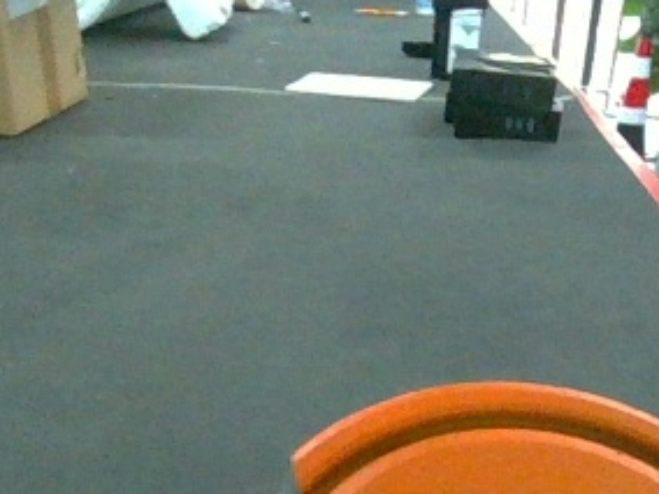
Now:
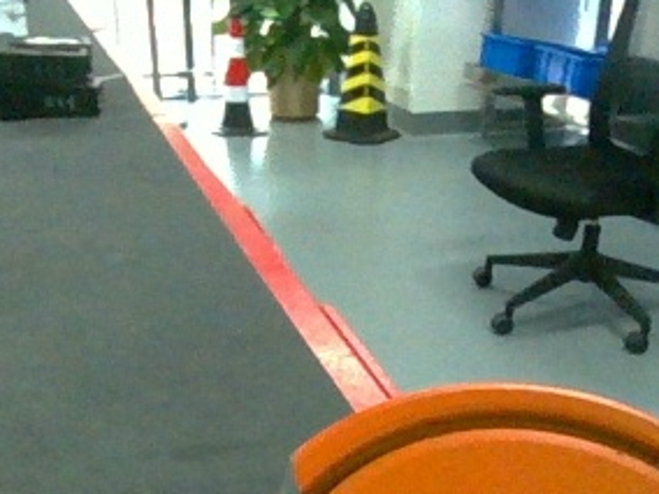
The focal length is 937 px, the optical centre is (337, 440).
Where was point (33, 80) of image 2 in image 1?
[498, 98]
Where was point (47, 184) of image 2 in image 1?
[514, 213]
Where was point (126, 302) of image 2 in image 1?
[623, 367]
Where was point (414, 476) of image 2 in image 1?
moved
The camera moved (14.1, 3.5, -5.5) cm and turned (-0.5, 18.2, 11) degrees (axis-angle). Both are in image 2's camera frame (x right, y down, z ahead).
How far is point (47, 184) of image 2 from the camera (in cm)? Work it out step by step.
Same point in image 1: (514, 213)
Lens distortion: small
With the camera's turn undone = (514, 213) rotated by (0.5, -18.2, -11) degrees = (168, 204)
Parallax in x = 168 - 47 = 121 px
Pixels from centre = 168 - 337 = -169 px
Depth = (focal length * move right - pixels from centre * move ahead) / parallax = (937 * 14.1 - (-169) * (-5.5)) / 121 = (13211.7 - 929.5) / 121 = 12282.2 / 121 = 101.5 cm
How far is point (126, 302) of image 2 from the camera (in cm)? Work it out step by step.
Same point in image 1: (623, 367)
Lens distortion: small
With the camera's turn undone = (623, 367) rotated by (0.5, -18.2, -11) degrees = (300, 339)
Parallax in x = 300 - 126 = 174 px
Pixels from centre = 300 - 337 = -37 px
Depth = (focal length * move right - pixels from centre * move ahead) / parallax = (937 * 14.1 - (-37) * (-5.5)) / 174 = (13211.7 - 203.5) / 174 = 13008.2 / 174 = 74.8 cm
